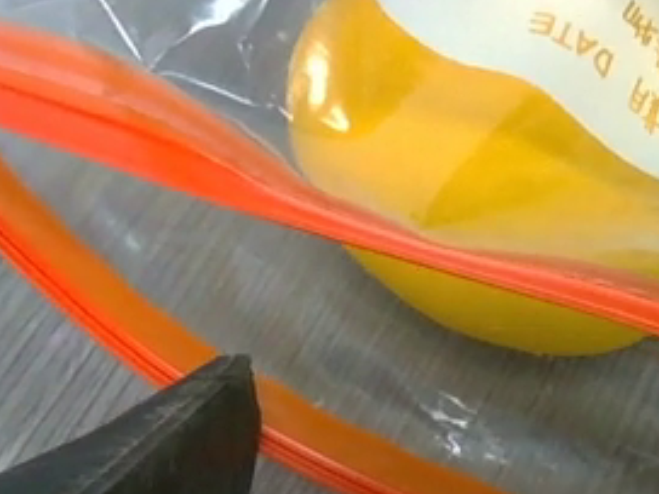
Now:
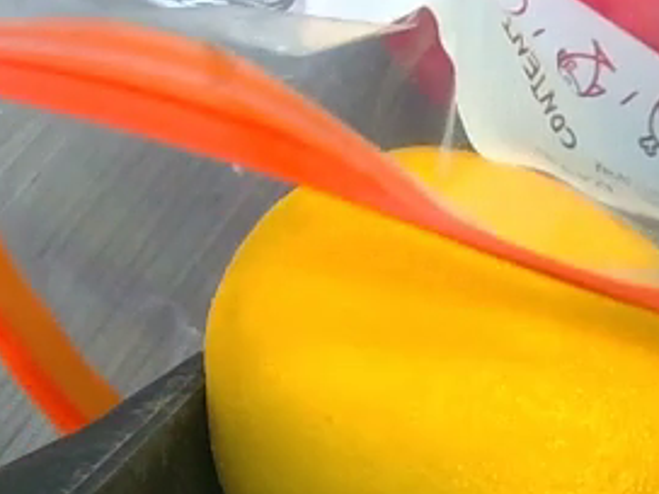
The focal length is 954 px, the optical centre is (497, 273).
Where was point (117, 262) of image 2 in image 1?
hidden
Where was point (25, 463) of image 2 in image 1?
on the gripper
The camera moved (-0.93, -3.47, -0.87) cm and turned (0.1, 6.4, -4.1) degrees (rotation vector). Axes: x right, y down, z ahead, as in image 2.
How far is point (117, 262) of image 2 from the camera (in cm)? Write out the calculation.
In image 1: hidden, so can't triangulate
Depth by eye ~ 21.2 cm
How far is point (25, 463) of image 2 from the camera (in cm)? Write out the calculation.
In image 1: it moves with the camera, so can't triangulate
Depth by eye ~ 10.0 cm
